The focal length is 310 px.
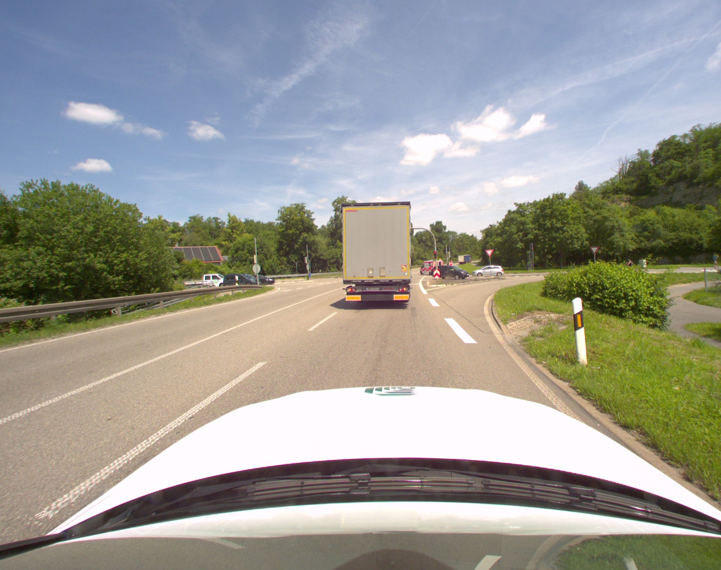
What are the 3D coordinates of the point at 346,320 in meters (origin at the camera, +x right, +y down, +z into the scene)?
(-0.36, 1.04, 9.34)

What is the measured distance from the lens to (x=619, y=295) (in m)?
8.30

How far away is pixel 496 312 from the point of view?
9347 mm

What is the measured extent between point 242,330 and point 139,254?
16361 mm

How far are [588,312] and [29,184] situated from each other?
28.0 m

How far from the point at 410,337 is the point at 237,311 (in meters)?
8.08

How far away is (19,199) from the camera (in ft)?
59.6

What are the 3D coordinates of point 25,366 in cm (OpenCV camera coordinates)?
(-549, 132, 572)

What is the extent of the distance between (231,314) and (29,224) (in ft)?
45.9

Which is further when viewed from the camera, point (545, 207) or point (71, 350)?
point (545, 207)

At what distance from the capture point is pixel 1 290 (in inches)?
666

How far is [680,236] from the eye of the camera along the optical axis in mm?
51810

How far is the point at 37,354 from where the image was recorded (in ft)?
21.9

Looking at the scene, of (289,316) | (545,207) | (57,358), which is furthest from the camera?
(545,207)

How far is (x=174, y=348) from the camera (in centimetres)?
666

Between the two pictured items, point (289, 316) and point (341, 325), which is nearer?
point (341, 325)

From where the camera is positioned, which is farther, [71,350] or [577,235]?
[577,235]

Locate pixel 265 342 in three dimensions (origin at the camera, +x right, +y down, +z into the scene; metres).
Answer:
(-1.98, 1.20, 6.93)

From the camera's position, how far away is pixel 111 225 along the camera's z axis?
21363mm

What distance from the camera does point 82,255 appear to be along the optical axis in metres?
18.0

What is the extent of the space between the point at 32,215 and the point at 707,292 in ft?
148

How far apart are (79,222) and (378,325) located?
19.4m

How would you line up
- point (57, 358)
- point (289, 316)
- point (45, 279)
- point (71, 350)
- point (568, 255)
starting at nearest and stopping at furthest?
point (57, 358) → point (71, 350) → point (289, 316) → point (45, 279) → point (568, 255)
